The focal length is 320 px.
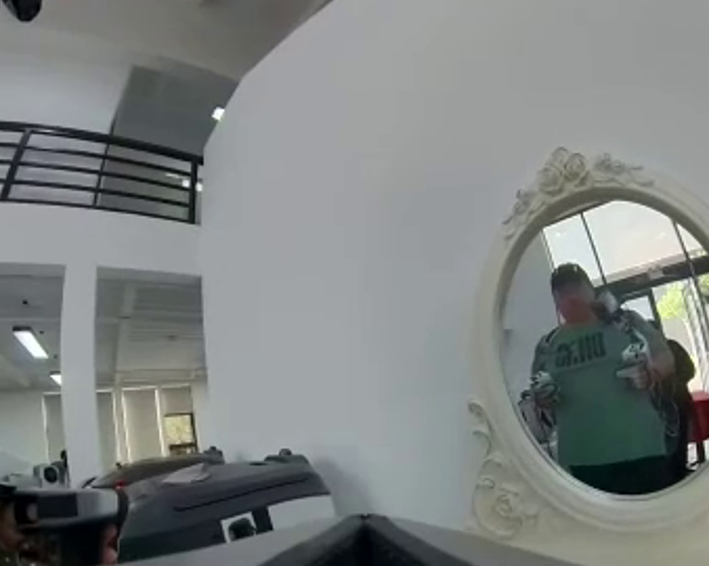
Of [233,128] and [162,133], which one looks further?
[162,133]

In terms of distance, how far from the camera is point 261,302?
150.0 centimetres

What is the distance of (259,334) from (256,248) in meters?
0.447

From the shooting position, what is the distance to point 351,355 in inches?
37.68

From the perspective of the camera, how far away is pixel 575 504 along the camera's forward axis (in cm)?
41.5

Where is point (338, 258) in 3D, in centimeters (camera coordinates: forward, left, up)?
(107.5, 5.2, 8.1)

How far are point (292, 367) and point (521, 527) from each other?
967mm

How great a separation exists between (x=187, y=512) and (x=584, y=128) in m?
1.137

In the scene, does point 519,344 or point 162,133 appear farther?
point 162,133

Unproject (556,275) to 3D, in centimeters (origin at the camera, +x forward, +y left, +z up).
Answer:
(58.3, -40.6, 3.1)

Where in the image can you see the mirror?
(632,378)

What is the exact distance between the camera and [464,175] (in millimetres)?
753

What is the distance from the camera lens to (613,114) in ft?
1.676

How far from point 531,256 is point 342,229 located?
622mm

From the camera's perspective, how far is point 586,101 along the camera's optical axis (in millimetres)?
555

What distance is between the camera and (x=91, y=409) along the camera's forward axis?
5.071 ft

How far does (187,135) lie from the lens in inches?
146.60

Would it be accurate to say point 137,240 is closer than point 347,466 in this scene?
No
